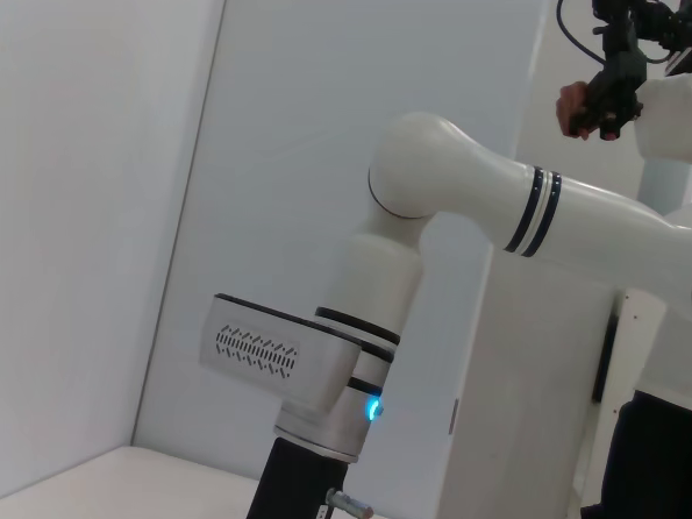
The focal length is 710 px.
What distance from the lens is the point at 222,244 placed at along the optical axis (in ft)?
2.900

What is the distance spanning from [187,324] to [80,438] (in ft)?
0.602

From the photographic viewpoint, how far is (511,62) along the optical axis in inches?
32.95

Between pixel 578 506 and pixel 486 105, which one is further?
pixel 578 506

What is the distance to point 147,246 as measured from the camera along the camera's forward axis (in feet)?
2.715

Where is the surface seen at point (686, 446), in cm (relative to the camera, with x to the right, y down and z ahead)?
(48.7, 26.8, 102.9)

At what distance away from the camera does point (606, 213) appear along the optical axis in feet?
1.670

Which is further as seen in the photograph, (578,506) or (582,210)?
(578,506)

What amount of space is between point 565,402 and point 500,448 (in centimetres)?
21.2

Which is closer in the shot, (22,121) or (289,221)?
(22,121)

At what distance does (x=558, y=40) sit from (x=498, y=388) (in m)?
0.918

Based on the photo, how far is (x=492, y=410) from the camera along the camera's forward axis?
1.685m

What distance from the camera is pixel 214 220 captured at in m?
0.887

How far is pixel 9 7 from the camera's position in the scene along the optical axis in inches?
21.02

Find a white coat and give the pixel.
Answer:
[684, 106]

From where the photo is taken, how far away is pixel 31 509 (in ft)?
2.171

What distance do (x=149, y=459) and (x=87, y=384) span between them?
0.478ft

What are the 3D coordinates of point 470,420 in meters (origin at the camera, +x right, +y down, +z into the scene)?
(0.290, 0.376, 1.662)
